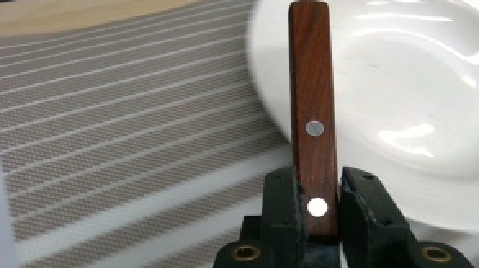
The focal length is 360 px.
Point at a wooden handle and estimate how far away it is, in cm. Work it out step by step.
Location: (308, 15)
Edges: (291, 123), (333, 121)
Size in the image = √((333 - 291)² + (123 - 121)²) = 42 px
Physical size ≈ 1.3 cm
Depth = focal length × physical size / size in the image = 360 × 1.3 / 42 = 11.1 cm
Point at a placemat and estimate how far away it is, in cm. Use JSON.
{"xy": [141, 144], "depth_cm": 18.9}
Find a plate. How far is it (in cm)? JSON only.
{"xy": [471, 118], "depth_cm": 22.3}
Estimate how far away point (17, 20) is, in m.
0.242
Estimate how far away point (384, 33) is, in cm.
24.4
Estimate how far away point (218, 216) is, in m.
0.178
